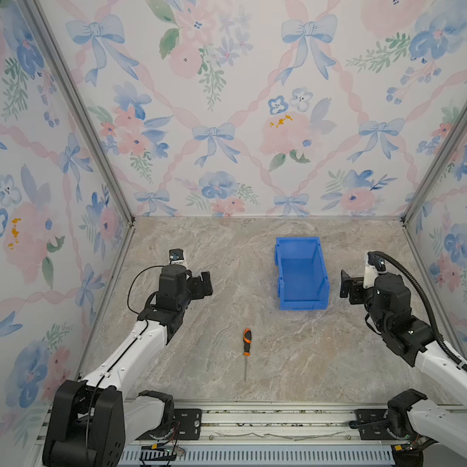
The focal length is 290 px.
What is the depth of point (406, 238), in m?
1.169
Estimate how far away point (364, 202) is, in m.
1.203
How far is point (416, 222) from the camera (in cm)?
120.3
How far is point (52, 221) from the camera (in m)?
0.776
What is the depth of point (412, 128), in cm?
95.0
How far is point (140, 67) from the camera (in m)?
0.820
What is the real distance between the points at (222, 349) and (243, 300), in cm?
17.4
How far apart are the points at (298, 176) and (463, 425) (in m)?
0.851
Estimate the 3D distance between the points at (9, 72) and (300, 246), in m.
0.962
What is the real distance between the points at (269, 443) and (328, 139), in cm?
92.7
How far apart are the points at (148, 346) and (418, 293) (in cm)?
49.8
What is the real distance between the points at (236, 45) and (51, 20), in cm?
46.6
